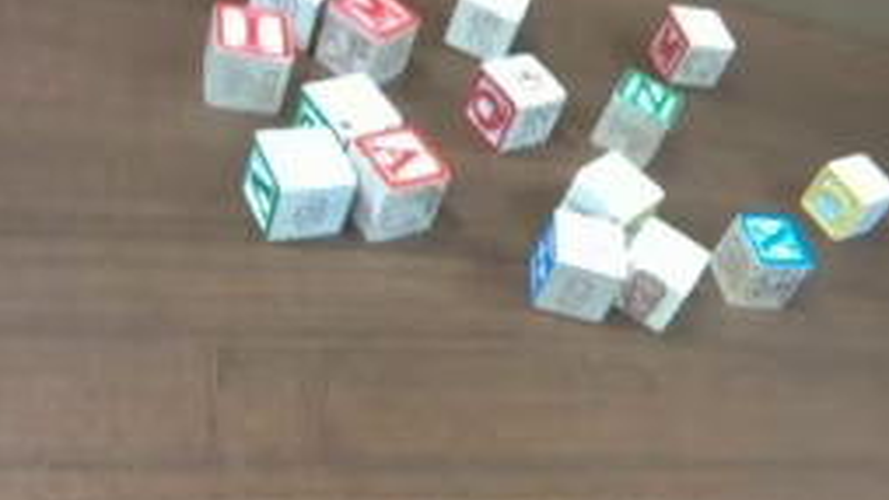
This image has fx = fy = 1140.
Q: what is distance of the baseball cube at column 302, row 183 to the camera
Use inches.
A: 16.2 in
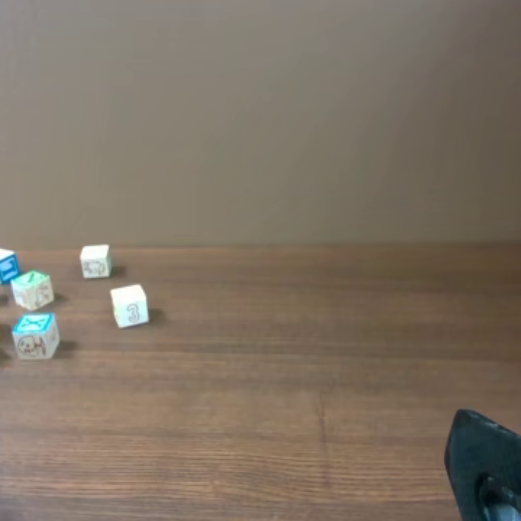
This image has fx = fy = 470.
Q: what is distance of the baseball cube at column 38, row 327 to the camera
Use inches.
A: 16.2 in
